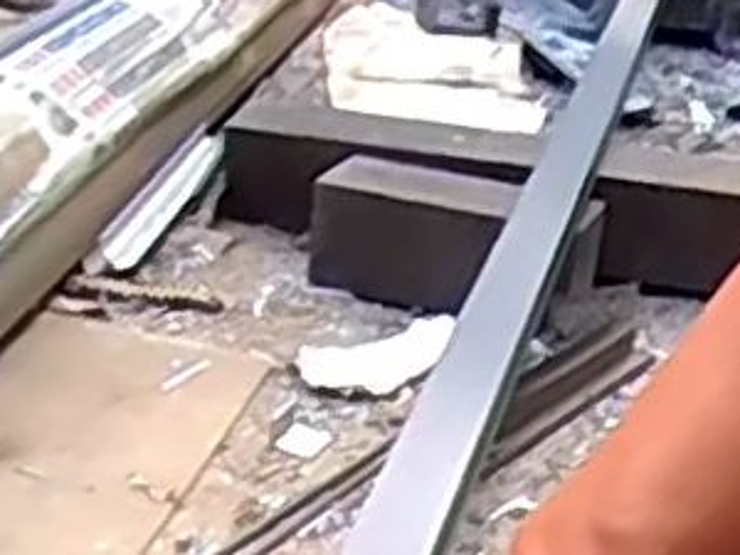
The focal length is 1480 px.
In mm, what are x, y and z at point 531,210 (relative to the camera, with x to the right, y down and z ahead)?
(103, -42, 947)

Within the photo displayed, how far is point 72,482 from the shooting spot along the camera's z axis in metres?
0.789

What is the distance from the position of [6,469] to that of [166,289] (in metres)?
0.274

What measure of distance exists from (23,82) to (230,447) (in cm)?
36.7

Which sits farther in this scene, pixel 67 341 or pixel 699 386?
pixel 67 341

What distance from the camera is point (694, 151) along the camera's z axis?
1.464 metres

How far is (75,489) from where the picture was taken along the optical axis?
782 mm

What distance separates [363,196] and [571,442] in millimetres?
267

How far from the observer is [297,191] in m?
1.225

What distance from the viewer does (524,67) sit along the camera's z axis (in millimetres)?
1606

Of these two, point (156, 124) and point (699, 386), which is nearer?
point (699, 386)

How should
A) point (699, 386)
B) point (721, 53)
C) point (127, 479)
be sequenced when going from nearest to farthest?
point (699, 386) → point (127, 479) → point (721, 53)

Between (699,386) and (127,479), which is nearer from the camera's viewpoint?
(699,386)

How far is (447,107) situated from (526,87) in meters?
0.115

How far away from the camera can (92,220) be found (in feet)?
3.461

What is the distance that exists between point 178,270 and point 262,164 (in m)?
0.202

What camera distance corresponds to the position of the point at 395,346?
3.233 feet

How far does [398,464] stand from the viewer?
66.6 centimetres

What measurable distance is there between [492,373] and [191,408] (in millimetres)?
216

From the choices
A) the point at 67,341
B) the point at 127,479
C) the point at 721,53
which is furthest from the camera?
the point at 721,53

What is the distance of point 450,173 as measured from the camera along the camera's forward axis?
3.648ft

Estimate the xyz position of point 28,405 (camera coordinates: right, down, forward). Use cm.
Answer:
(-19.9, 7.5, 85.8)

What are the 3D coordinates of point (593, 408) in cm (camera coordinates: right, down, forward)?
(14.2, 8.3, 93.4)
